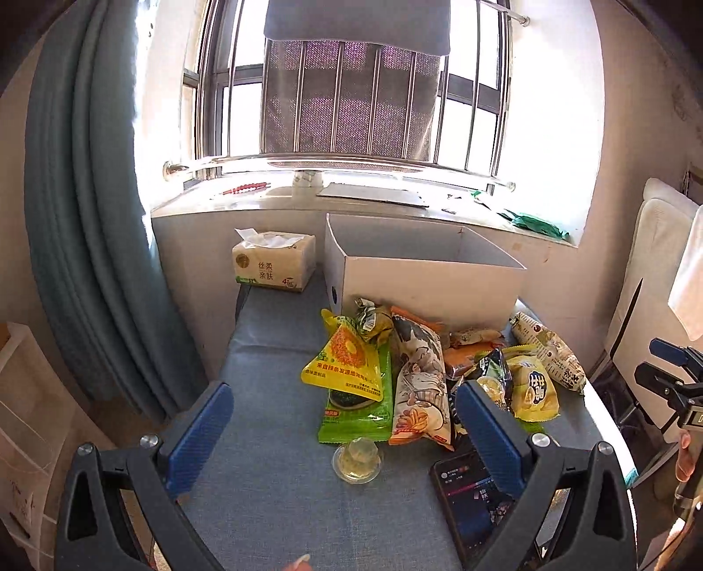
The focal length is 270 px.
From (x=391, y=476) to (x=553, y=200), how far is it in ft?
3.16

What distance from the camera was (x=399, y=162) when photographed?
0.86m

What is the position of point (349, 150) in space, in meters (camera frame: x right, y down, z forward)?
(0.009, -0.543, 0.846)

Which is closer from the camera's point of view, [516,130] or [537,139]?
[537,139]

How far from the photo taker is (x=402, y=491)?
0.677 feet

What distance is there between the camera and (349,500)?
197mm

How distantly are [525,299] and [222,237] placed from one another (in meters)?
0.82

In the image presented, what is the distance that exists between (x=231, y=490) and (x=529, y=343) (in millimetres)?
441

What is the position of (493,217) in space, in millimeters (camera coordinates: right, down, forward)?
(426, -254, 675)

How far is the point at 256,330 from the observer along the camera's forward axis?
1.248ft

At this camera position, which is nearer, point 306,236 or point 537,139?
point 306,236

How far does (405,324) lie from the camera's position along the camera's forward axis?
307mm

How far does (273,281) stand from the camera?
1.528 feet

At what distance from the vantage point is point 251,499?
0.19 m

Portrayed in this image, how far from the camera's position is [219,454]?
0.22m

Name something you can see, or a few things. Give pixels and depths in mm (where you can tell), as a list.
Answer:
- small clear jelly cup (356, 459)
- white box (422, 272): 328 mm
- yellow bag (345, 362): 271 mm
- dark phone (475, 496): 185 mm
- blue bench (272, 505): 185 mm
- green packet (358, 422): 252 mm

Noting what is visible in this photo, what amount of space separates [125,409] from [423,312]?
3.261ft

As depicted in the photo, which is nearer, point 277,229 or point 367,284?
point 367,284
